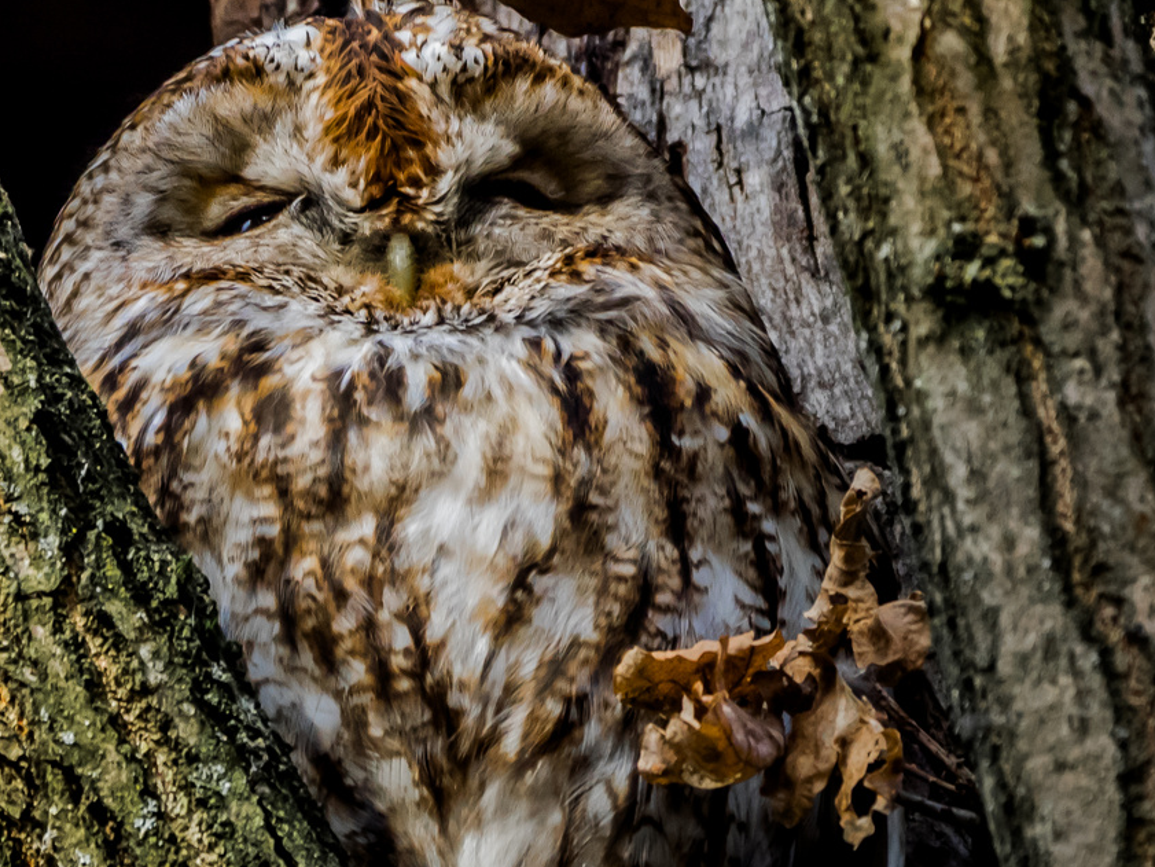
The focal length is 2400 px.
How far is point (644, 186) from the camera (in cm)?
67.6
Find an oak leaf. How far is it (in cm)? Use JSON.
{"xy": [793, 686], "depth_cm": 54.3}
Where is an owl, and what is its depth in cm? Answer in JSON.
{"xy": [492, 555], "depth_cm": 59.2}
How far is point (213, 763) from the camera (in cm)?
48.1
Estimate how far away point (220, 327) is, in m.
0.63
